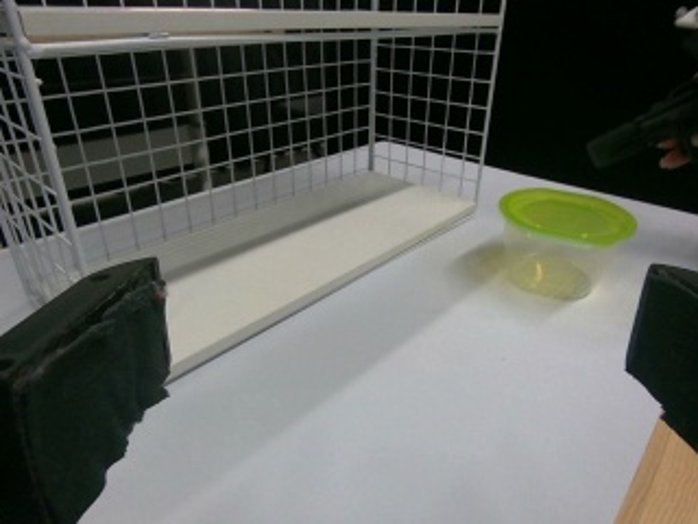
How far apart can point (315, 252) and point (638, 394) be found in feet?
0.849

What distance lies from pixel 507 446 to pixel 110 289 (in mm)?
235

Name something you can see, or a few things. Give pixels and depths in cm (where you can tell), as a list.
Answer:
- white wire rack (221, 143)
- yellow-green lid (566, 232): 34.6 cm

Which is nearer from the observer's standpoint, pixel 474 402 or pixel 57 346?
pixel 57 346

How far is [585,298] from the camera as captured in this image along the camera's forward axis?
383 millimetres

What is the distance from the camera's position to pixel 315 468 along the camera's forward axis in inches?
9.38

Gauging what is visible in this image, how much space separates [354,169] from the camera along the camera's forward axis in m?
0.636

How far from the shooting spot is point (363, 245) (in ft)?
1.401

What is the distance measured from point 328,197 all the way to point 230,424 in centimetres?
31.1

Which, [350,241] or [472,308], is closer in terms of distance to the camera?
[472,308]

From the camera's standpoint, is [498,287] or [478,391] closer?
[478,391]

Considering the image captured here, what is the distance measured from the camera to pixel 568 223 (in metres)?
0.362

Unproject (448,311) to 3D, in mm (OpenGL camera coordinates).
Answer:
(76, -38, -363)

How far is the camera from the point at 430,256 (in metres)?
0.439

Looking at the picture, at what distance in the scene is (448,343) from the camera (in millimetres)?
329

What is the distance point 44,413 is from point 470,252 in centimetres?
42.0

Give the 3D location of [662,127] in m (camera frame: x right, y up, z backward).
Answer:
(0.255, 0.109, -0.381)

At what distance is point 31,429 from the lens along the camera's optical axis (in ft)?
0.188
